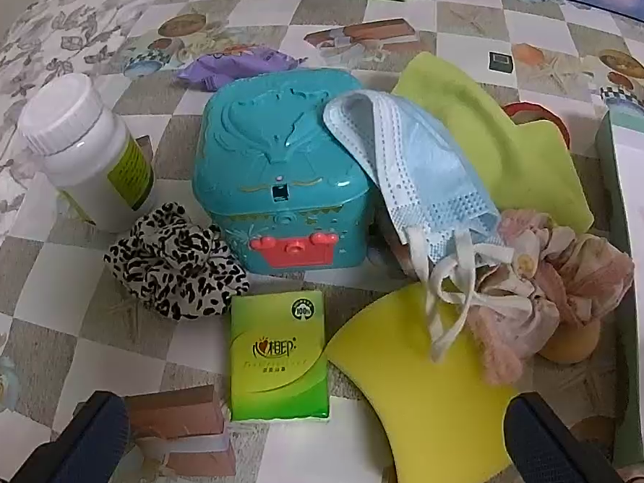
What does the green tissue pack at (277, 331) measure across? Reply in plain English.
Somewhere near 4.5 cm.
